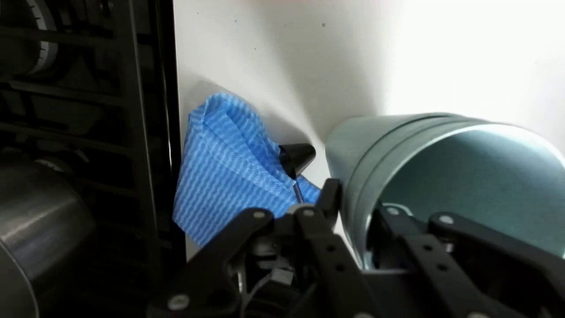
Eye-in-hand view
Q1. Between the point at column 378, row 29 and the point at column 62, row 279, which is further from where the shot was taken?
[A] the point at column 62, row 279
[B] the point at column 378, row 29
A1. A

Q2. Give me the range from the camera to the blue cloth at column 229, row 163.
[A] 31.0 cm
[B] 14.6 cm
A2. A

Q3. Along the viewing direction, how far away is the point at column 327, row 43?
[A] 26.7 cm
[B] 55.2 cm
A3. A

Q4. How far away from the viewer does the point at column 325, row 215 sit?
[A] 26.0 cm
[B] 12.6 cm
A4. B

Q5. depth check: the point at column 342, row 304 vs the point at column 236, row 195, which is farther
[A] the point at column 236, row 195
[B] the point at column 342, row 304
A5. A

Q6. The point at column 50, row 23 is how far from the camera?
[A] 35.1 cm
[B] 17.5 cm
[C] 4.4 cm
[D] 8.8 cm
A6. A

